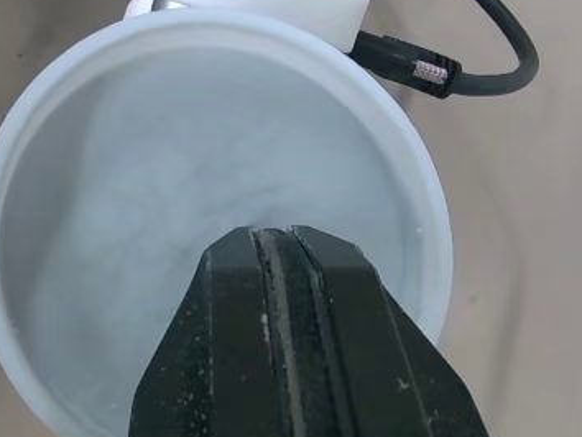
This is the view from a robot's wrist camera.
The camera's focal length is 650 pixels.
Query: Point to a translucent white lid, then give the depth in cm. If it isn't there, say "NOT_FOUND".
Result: (120, 170), 10.0 cm
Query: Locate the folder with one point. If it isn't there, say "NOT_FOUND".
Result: NOT_FOUND
